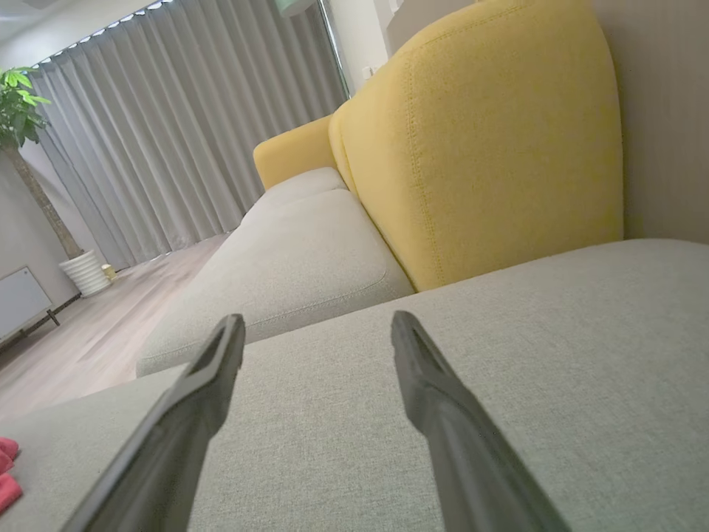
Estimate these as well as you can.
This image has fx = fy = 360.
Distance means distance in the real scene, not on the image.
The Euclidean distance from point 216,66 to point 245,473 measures 384cm.
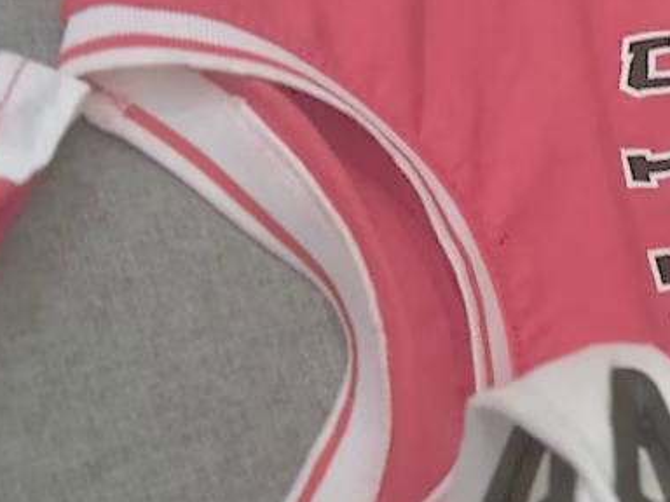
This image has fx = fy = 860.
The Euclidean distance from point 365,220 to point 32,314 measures 7cm.
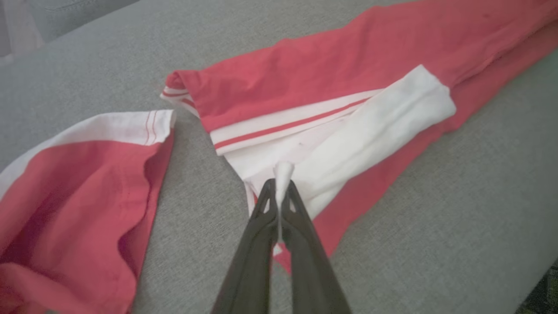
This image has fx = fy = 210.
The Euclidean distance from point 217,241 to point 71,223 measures 9cm.
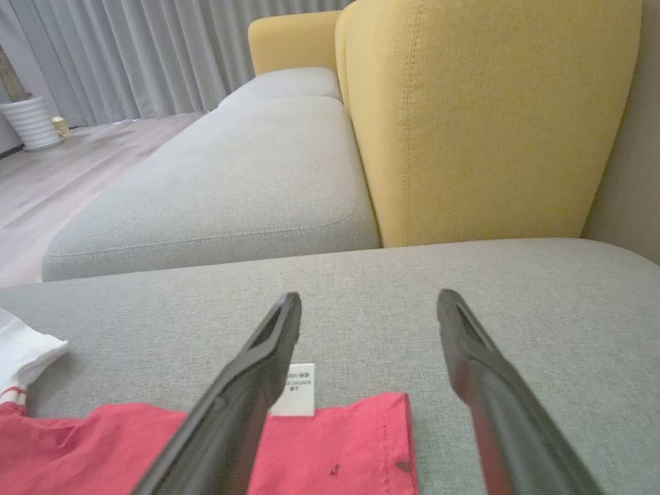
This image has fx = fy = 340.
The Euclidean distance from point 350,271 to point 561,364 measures 20cm.
